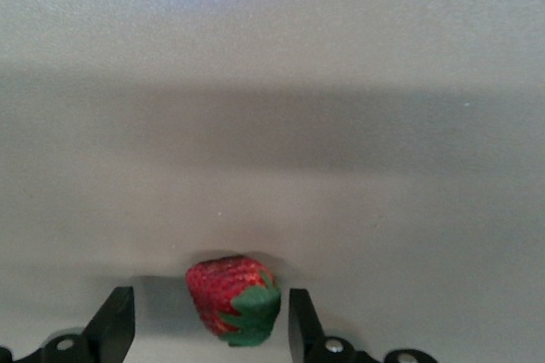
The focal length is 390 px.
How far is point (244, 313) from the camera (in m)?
0.141
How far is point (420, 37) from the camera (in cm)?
13.4
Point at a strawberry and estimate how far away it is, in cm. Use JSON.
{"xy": [233, 291], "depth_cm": 14.1}
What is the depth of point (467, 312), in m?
0.168
